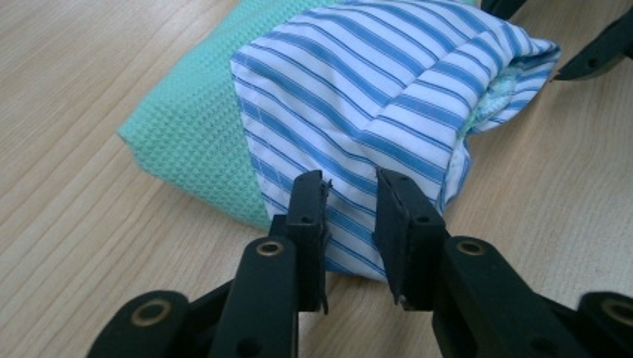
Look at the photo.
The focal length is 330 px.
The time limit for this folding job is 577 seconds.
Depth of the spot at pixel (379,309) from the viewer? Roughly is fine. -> 0.12 m
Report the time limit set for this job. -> The time limit is 577 seconds.
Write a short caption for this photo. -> Gripper reaching for folded cloths
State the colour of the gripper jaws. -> The gripper jaws are black.
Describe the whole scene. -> A blue and white striped cloth lies folded over a mint green textured cloth on a light wood-grain surface. Black gripper jaws reach in from the bottom of the view, close to the striped cloth. More dark parts are partly visible at the top right.
